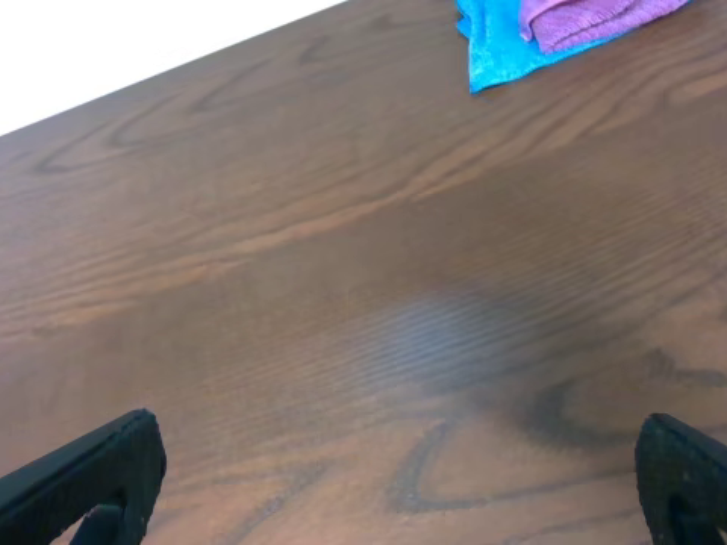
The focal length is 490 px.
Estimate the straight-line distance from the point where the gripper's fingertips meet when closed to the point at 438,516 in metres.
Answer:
0.207

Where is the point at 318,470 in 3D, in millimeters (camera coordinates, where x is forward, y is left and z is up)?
(305, 27, -122)

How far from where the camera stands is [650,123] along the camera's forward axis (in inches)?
14.70

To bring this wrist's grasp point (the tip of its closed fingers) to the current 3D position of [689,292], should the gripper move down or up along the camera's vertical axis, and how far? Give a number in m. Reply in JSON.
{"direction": "up", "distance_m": 0.022}

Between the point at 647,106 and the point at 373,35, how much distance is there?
30.0 cm

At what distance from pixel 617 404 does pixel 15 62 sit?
2.401 ft

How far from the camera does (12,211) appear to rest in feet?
1.793

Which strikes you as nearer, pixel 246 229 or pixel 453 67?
pixel 246 229

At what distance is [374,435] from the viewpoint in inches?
12.05

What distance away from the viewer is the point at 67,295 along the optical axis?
453 mm

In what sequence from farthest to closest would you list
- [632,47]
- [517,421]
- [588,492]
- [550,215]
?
1. [632,47]
2. [550,215]
3. [517,421]
4. [588,492]

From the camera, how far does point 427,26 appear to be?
20.61 inches

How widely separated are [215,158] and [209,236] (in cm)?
10.2

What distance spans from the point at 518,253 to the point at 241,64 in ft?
1.370

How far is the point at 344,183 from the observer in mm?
430

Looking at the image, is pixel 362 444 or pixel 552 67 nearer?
pixel 362 444

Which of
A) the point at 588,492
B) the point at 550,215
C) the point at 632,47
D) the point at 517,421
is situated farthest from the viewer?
the point at 632,47

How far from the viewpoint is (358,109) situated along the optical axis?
0.480 meters

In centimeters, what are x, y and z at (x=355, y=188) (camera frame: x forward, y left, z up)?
(42.5, 0.7, 7.2)

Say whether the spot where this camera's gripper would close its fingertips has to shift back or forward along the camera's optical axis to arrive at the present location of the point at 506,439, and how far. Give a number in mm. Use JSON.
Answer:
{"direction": "forward", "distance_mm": 188}

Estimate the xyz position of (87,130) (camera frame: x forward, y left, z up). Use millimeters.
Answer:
(595, 325, 167)

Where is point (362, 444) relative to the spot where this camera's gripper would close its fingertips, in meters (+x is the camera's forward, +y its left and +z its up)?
(0.211, 0.006, -0.072)

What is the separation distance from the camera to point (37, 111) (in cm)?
65.3

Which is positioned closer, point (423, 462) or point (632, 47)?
point (423, 462)

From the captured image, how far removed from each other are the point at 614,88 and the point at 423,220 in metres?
0.203

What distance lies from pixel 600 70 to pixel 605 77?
0.035ft

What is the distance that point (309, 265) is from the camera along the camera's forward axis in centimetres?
39.3
